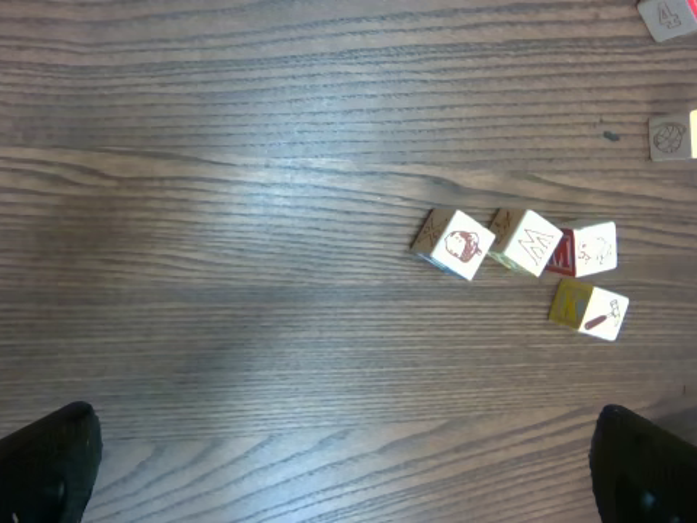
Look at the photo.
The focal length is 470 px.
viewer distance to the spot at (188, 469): 10.7 inches
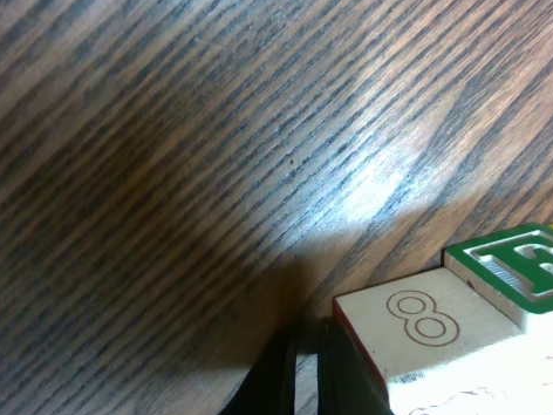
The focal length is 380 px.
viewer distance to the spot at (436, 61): 3.1 inches
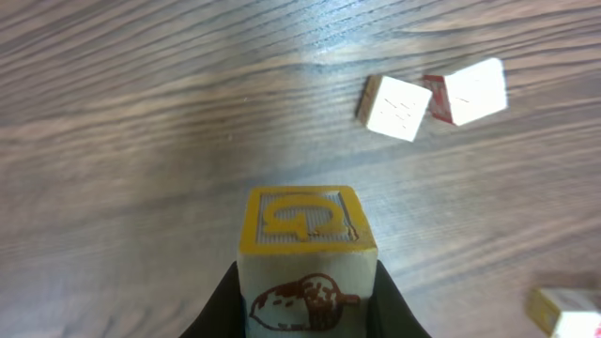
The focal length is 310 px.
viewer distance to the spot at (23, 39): 7.0 inches
